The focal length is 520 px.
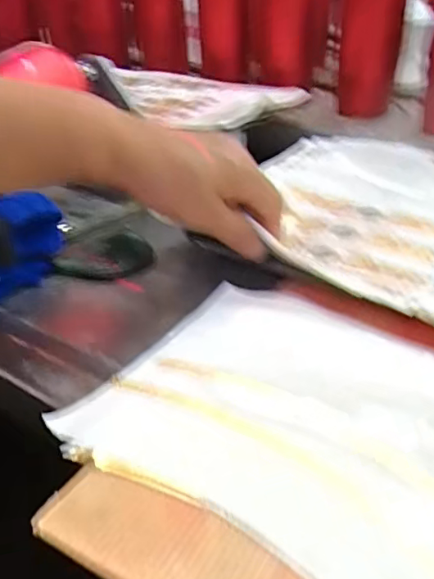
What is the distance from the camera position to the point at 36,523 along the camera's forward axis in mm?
203

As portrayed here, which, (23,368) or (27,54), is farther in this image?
(27,54)

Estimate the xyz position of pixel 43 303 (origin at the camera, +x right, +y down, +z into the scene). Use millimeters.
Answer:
(-122, 11, 376)

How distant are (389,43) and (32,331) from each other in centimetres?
60.7

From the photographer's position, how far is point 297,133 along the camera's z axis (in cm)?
62.2

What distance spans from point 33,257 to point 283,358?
210 millimetres

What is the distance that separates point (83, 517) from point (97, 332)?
0.574 feet

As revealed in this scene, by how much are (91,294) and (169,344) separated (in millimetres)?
100

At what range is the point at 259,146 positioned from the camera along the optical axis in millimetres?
608

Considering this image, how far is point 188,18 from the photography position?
87.2cm

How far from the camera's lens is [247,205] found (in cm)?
36.0

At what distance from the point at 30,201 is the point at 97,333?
0.116 metres

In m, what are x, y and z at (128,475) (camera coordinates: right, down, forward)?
(-0.039, 0.081, 0.225)

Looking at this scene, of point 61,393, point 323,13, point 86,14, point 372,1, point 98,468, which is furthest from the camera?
point 86,14

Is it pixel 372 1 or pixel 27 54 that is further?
pixel 372 1

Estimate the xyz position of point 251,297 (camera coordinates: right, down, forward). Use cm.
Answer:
(2.3, 0.6, 34.9)

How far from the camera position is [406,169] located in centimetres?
53.2

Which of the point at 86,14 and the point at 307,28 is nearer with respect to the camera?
the point at 307,28

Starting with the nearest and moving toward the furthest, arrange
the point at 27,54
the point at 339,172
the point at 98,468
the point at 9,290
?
the point at 98,468, the point at 9,290, the point at 27,54, the point at 339,172

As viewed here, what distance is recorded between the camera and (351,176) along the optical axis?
537 millimetres

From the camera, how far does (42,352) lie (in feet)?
1.037

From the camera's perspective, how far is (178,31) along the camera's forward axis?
92.8 centimetres

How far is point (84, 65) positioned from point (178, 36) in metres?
0.536
